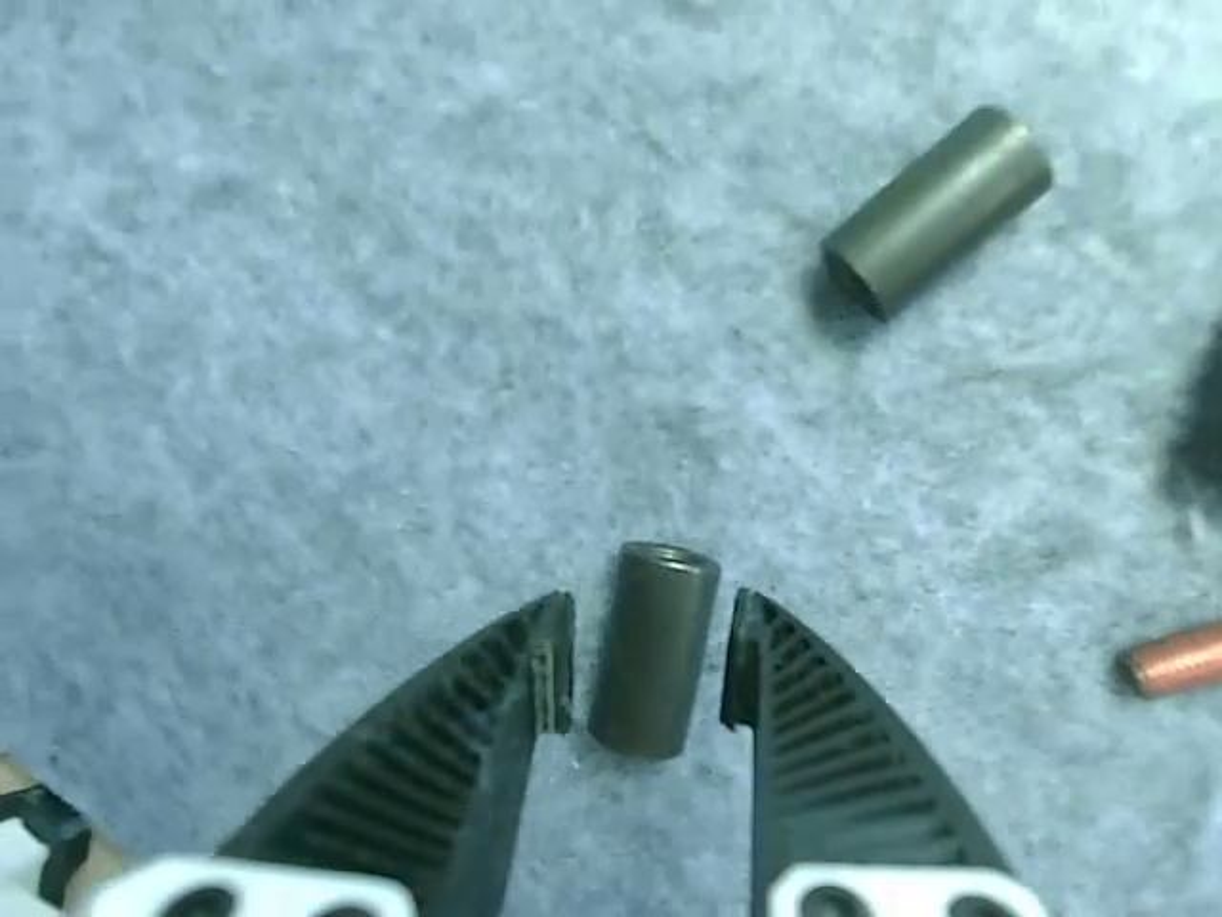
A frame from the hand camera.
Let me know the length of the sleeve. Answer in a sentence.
I'd put the sleeve at 0.036 m.
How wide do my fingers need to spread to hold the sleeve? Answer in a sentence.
It's about 0.017 m across.
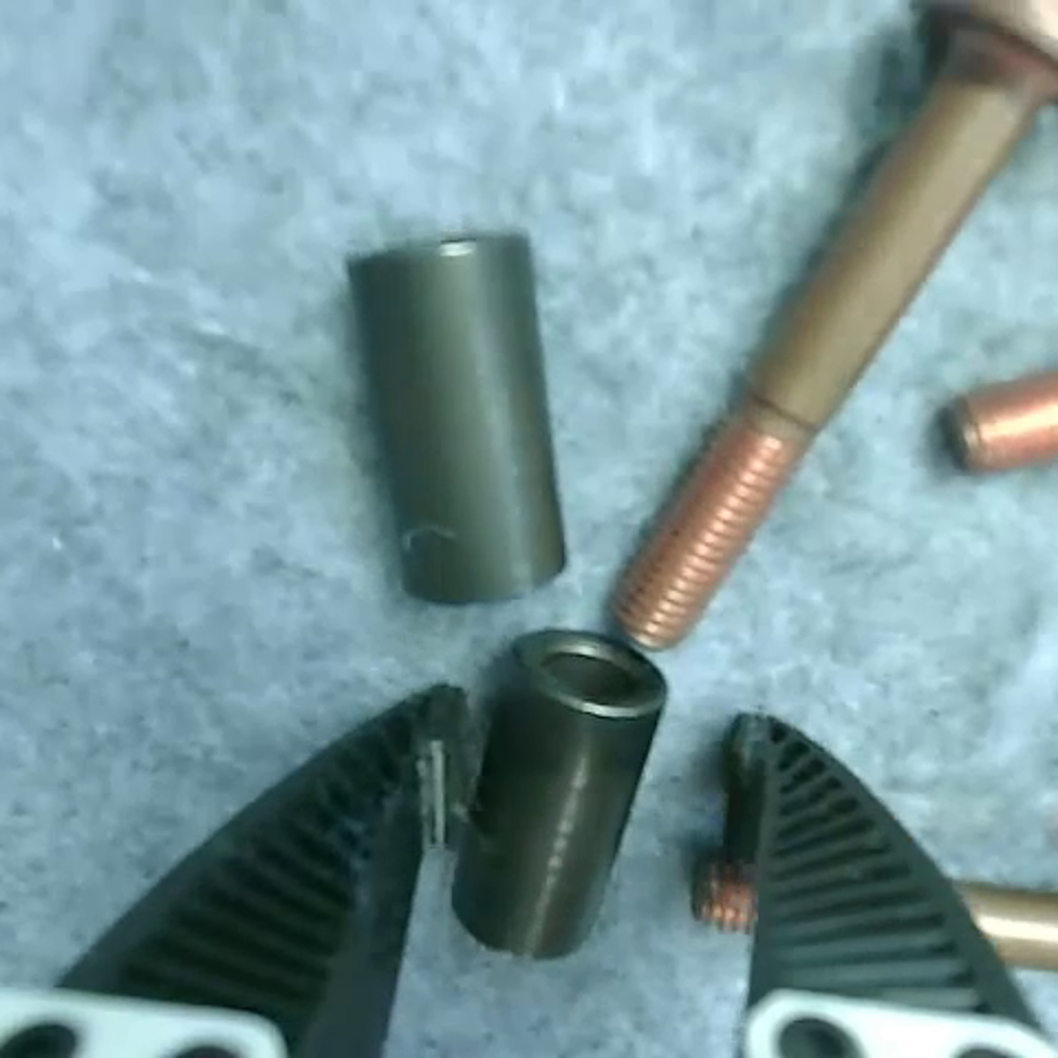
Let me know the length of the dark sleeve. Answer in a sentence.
I'd put the dark sleeve at 0.038 m.
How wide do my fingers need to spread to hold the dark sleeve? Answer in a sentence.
It's about 0.017 m across.
